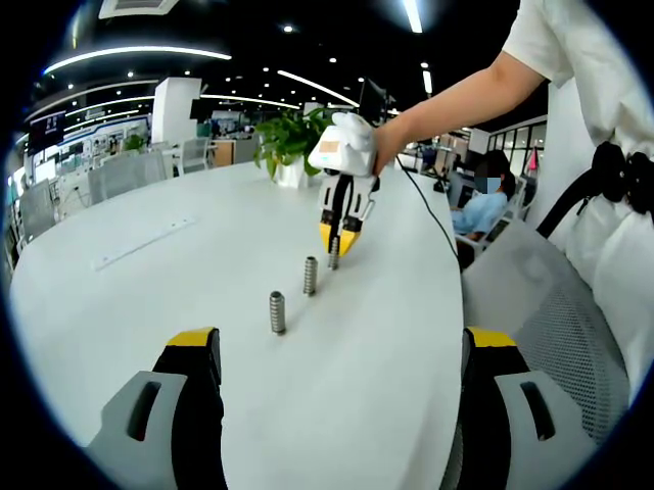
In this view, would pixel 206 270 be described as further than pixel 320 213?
No

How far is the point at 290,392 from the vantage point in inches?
6.42

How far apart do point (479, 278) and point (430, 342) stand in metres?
0.176

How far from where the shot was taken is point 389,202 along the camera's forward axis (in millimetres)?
761

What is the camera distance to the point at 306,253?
1.266 feet

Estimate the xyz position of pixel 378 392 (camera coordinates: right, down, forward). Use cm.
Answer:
(4.2, 15.1, 17.2)

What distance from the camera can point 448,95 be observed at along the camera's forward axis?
237mm

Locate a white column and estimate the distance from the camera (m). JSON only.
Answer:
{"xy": [177, 107], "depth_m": 3.573}

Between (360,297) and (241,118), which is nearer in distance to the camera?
(360,297)

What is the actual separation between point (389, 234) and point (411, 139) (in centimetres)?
25.9

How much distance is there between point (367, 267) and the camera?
0.370 metres

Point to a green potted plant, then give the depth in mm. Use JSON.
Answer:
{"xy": [291, 138], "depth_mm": 646}

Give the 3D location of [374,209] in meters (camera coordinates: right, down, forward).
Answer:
(0.117, -0.092, 0.657)

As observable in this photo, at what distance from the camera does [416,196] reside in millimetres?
927

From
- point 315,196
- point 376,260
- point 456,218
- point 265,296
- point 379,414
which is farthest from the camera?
point 456,218

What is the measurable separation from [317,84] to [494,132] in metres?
5.297

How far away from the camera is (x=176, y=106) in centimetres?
353.3

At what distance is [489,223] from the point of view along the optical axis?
929 millimetres

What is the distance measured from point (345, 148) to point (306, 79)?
19.701 feet
